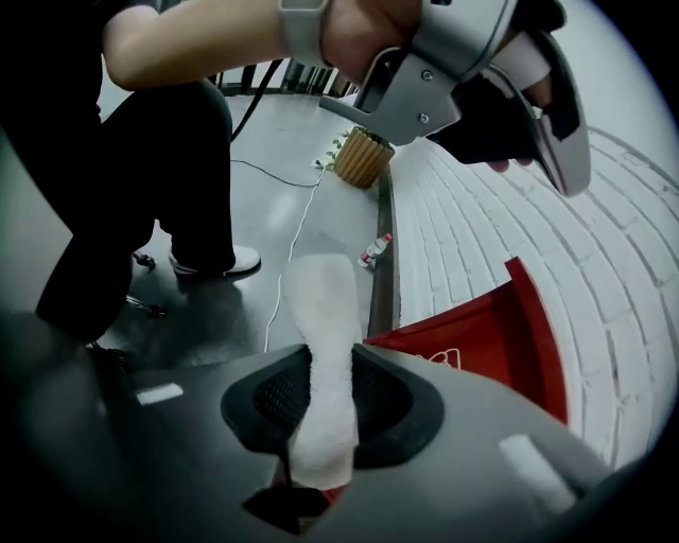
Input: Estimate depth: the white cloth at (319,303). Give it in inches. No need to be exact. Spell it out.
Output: Four inches
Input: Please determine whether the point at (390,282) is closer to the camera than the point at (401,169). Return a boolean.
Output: True
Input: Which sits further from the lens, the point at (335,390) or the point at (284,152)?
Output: The point at (284,152)
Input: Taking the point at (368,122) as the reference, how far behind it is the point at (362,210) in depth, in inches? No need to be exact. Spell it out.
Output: Forty inches
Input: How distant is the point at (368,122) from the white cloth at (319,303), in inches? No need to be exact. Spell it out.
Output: Four inches
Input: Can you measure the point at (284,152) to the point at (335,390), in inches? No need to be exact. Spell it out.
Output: Fifty-eight inches
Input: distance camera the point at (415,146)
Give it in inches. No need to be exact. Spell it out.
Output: Forty-two inches
